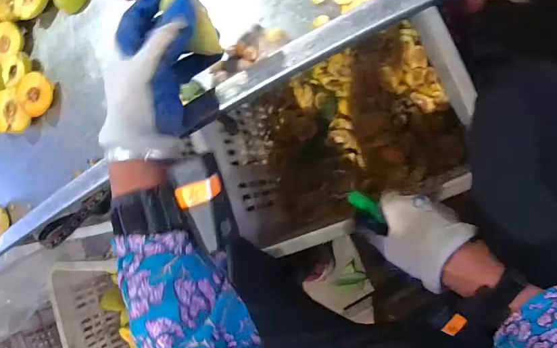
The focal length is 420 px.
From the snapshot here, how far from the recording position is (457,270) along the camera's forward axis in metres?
0.325

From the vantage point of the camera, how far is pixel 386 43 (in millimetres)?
684

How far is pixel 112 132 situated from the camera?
0.297m

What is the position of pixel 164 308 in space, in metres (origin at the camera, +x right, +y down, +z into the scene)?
(-0.082, 0.095, 0.277)

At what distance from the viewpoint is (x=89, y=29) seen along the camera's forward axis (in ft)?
1.551

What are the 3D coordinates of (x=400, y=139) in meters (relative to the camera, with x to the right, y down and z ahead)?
(0.189, -0.054, 0.627)

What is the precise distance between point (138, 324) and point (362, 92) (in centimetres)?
52.9

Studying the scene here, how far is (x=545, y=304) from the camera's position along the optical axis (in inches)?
11.03

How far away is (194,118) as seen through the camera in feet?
1.168

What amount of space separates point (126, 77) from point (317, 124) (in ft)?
1.493

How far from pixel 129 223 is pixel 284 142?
0.462m

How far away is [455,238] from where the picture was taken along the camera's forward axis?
13.51 inches

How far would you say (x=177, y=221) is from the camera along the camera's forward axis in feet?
0.980

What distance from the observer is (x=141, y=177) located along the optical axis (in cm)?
29.5

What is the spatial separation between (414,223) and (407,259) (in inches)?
1.32

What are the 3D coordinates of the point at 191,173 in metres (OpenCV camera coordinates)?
(-0.061, 0.000, 0.288)
